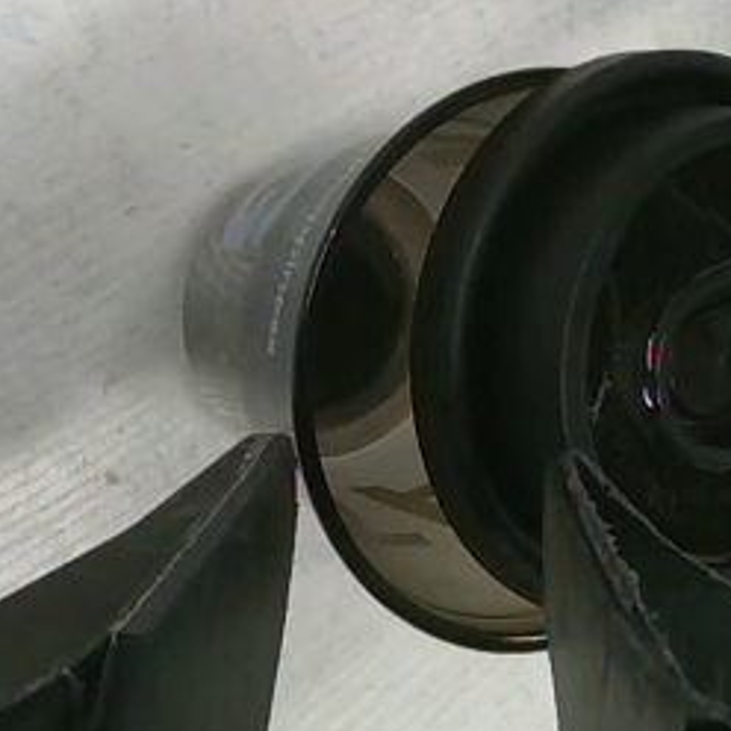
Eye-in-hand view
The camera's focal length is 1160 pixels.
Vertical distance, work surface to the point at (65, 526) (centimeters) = 0.0
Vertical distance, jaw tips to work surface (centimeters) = 10.6
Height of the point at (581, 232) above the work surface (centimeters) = 11.5
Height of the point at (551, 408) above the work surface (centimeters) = 11.6
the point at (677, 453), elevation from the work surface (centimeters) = 11.3
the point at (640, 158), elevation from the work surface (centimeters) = 11.4
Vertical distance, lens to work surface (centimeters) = 23.4
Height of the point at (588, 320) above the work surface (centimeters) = 11.7
